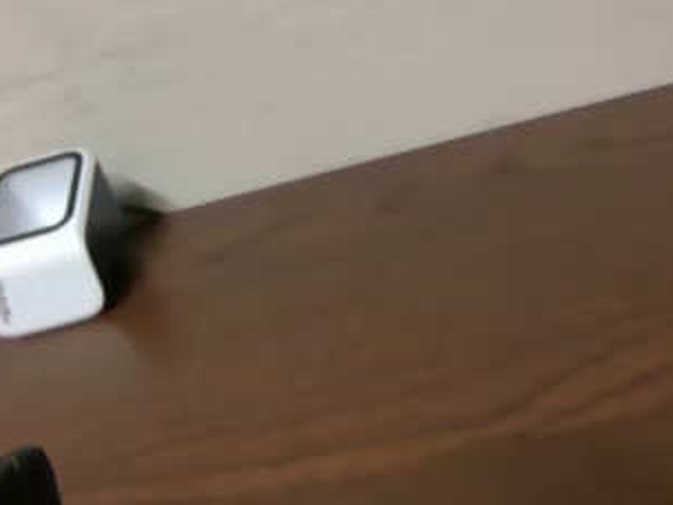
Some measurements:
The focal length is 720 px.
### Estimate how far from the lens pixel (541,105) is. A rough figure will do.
About 59 centimeters

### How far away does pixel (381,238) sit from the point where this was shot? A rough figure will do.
About 50 centimeters

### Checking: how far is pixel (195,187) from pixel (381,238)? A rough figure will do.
About 21 centimeters

